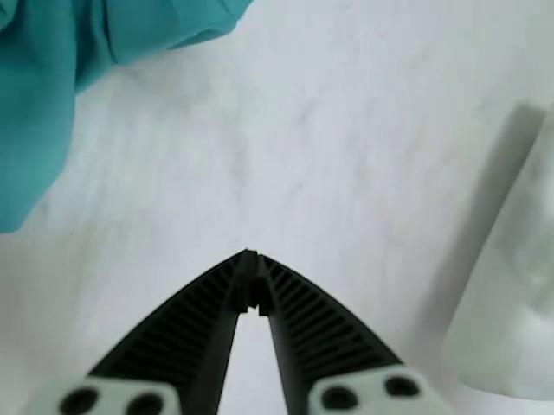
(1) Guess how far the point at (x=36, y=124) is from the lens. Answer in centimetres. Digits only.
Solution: 13.3
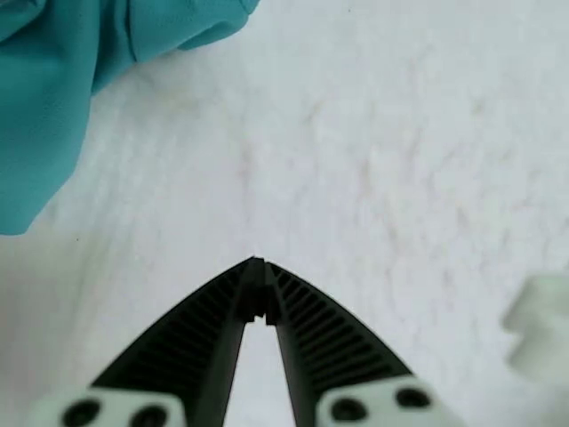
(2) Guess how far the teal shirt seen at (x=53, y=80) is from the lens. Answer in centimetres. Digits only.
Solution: 13.6
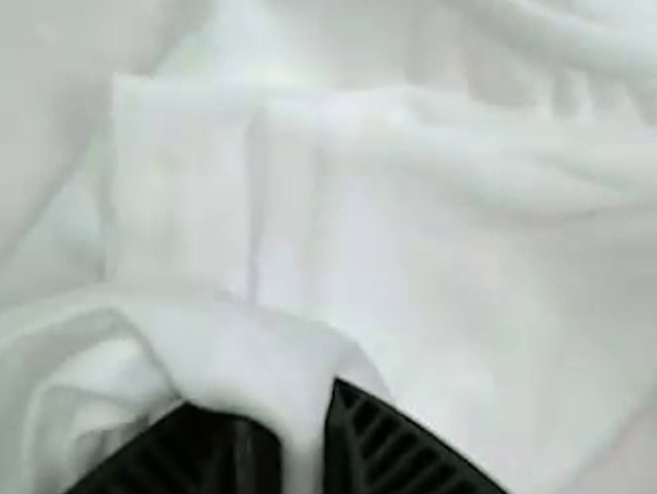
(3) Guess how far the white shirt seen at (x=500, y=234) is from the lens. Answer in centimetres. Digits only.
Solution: 17.3
